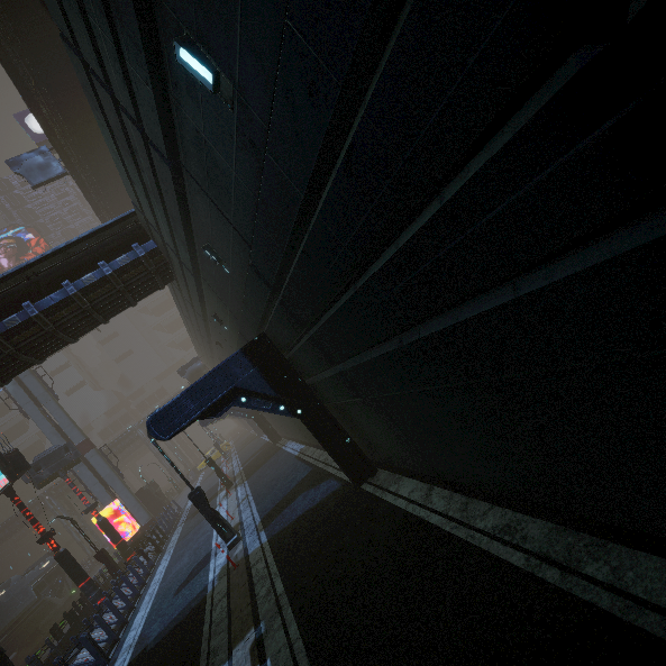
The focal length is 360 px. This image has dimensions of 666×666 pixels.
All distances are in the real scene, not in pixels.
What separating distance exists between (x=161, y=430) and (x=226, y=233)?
490 centimetres

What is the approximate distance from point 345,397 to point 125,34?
707cm

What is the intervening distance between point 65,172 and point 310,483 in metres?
27.8

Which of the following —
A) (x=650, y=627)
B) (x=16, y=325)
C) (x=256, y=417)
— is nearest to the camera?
(x=650, y=627)

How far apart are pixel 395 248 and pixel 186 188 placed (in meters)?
6.27

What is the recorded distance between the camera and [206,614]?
9.97 meters

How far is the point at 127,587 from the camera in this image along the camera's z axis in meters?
17.5

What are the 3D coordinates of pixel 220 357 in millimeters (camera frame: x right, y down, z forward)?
(-8066, 1784, 26170)

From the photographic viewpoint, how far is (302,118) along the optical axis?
11.0ft

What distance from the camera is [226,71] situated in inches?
163

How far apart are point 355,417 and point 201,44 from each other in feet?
25.4

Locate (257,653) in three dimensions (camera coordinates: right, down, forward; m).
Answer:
(-1.39, 5.96, 6.85)

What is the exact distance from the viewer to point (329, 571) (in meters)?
7.45

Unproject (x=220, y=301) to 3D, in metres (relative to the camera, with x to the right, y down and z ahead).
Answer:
(-4.04, -1.13, 13.07)

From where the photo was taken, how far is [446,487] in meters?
6.97

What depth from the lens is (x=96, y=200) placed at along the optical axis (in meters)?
28.7

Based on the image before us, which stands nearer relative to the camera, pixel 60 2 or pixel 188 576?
pixel 60 2

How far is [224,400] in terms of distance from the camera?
9.36m

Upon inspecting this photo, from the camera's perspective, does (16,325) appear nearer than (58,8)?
No

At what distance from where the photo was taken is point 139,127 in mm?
7235

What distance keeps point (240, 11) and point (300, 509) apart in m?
12.0

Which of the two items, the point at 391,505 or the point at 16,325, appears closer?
the point at 391,505

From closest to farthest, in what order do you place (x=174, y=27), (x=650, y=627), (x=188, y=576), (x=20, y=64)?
1. (x=650, y=627)
2. (x=174, y=27)
3. (x=188, y=576)
4. (x=20, y=64)
